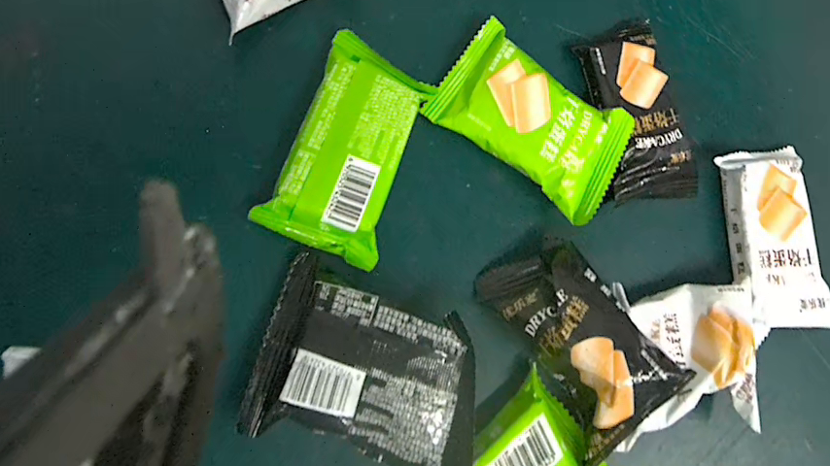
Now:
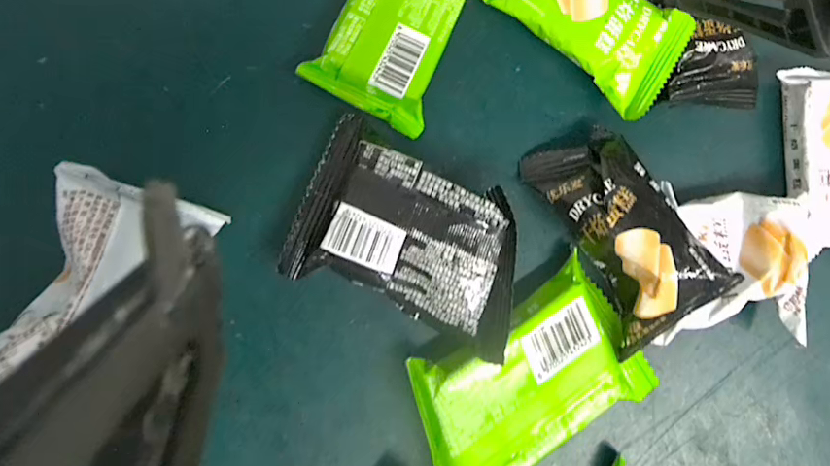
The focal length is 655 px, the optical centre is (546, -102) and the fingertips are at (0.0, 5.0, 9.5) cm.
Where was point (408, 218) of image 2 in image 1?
[367, 357]
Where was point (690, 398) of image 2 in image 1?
out of view
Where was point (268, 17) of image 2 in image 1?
[217, 163]
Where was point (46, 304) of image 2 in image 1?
out of view
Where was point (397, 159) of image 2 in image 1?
[354, 297]
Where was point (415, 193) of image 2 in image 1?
[373, 330]
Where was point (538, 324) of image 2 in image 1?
[502, 449]
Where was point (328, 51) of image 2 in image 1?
[279, 192]
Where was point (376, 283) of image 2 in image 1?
[338, 429]
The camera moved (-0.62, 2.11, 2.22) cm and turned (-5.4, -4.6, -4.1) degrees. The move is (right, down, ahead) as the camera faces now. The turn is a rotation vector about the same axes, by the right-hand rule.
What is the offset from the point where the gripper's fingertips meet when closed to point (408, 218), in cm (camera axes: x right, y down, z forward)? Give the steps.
In image 1: (367, 357)
Lens distortion: small, but non-square pixels can throw off triangulation
Estimated depth ≈ 22.4 cm
Right of the camera ≈ -4.7 cm
Down from the camera ≈ 10.3 cm
From the fingertips = (right, down, depth) − fingertips = (-4.7, 10.3, 22.4) − (0.0, 5.0, 9.5) = (-4.7, 5.3, 12.9) cm
Would closing now pinch that exact spot? no
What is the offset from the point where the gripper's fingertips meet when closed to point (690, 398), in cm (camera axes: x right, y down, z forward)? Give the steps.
In image 1: out of view, so can't triangulate
Estimated depth ≈ 25.2 cm
Right of the camera ≈ 5.6 cm
Down from the camera ≈ 18.1 cm
From the fingertips = (right, down, depth) − fingertips = (5.6, 18.1, 25.2) − (0.0, 5.0, 9.5) = (5.6, 13.1, 15.7) cm
Would closing now pinch that exact spot? no
